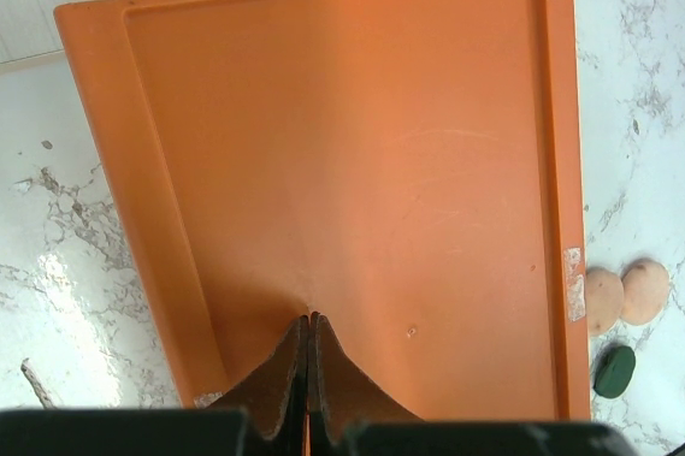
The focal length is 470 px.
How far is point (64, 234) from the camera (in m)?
0.251
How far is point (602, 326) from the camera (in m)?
0.406
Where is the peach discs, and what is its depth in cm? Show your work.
Position in the image: (604, 298)
Edge pixels: (604, 268), (604, 332)
Size in pixels = 332 - 268 = 64 px
Physical size ≈ 5.7 cm
Depth = focal length · physical size / size in pixels = 470 · 5.7 / 64 = 41.9 cm
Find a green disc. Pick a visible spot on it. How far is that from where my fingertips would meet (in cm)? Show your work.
Where the fingertips would meet: pixel (307, 325), depth ≈ 14.9 cm
Green disc: pixel (615, 369), depth ≈ 43.0 cm
Ahead = object depth - fingertip depth = 43.0 - 14.9 = 28.1 cm
Right of the fingertips ≈ 28.0 cm
Down from the fingertips ≈ 7.7 cm
Straight-line distance = √(ahead² + right² + down²) = √(28.1² + 28.0² + 7.7²) = 40.4 cm
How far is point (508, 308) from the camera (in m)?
0.182
